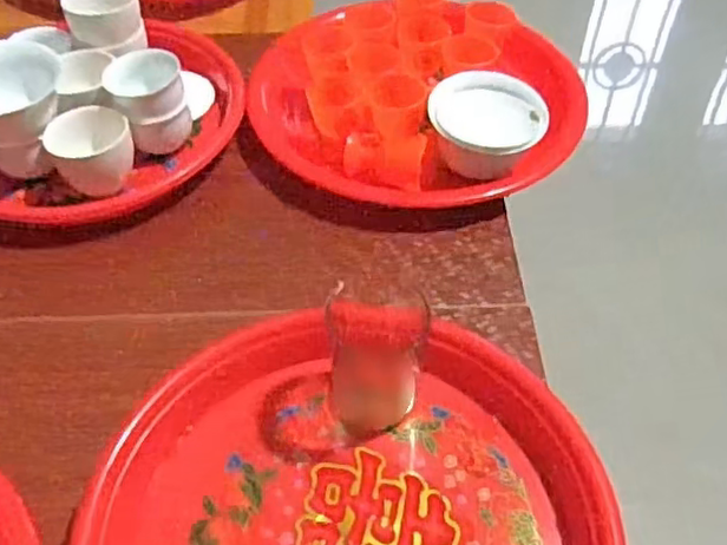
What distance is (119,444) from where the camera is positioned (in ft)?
1.281

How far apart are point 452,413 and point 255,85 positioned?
308 mm

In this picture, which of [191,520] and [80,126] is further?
[80,126]

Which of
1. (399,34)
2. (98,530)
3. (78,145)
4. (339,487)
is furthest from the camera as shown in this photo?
(399,34)

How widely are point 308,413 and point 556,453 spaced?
138mm

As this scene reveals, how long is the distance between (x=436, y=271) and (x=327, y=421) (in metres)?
0.136

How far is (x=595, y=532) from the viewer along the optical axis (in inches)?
14.47

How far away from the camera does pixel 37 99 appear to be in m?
0.519

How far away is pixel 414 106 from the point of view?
1.742ft

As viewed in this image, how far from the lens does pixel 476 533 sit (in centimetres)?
39.1

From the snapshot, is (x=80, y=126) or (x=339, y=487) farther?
(x=80, y=126)

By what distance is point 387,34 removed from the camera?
0.594m

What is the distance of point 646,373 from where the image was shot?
4.384 feet

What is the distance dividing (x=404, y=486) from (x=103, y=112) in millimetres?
336

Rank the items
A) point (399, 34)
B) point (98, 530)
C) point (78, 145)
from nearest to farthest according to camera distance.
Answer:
1. point (98, 530)
2. point (78, 145)
3. point (399, 34)

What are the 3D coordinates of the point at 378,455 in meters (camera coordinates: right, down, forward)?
(0.008, 0.101, 0.417)

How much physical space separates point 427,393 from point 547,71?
290mm

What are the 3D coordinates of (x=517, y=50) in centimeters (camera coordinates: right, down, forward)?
(12.1, -17.5, 59.0)

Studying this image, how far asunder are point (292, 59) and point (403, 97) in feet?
0.336

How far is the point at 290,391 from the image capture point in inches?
17.36

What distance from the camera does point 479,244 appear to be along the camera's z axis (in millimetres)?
520

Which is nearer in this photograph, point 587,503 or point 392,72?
point 587,503

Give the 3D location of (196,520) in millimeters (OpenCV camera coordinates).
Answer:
(-86, 127, 391)
